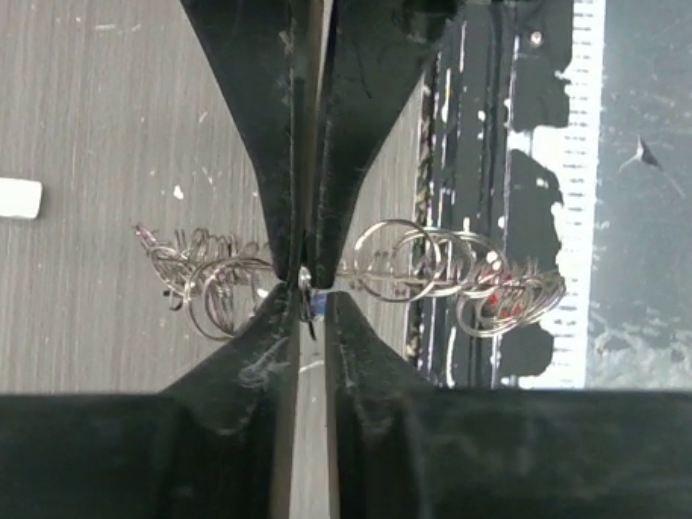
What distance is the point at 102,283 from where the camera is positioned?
18.73 inches

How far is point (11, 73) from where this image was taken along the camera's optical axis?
475 millimetres

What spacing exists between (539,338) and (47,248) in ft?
1.313

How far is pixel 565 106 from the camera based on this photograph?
1.519ft

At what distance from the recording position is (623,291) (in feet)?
1.521

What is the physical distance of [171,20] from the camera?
47.1 centimetres

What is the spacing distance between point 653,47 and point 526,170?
13.8 centimetres

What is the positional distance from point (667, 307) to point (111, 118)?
0.463 metres

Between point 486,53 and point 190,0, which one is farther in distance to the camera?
point 486,53

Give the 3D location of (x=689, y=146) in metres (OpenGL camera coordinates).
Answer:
(0.264, 0.088, -0.461)

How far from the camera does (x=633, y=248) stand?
0.463 metres

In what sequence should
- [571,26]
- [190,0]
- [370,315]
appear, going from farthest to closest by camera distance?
1. [571,26]
2. [370,315]
3. [190,0]

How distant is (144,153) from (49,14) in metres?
0.146

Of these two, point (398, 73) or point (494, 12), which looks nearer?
point (398, 73)

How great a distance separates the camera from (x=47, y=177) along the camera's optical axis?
0.476 meters

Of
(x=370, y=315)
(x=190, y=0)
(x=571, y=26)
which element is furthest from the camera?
(x=571, y=26)

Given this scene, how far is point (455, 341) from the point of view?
469 mm

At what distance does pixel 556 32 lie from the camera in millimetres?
462

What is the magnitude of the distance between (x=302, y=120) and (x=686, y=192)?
0.445 meters

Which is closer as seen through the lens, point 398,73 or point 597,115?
point 398,73

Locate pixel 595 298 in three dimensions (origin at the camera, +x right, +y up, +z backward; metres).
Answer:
(0.191, -0.030, -0.464)

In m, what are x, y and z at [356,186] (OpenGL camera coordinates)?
(0.002, 0.014, -0.117)
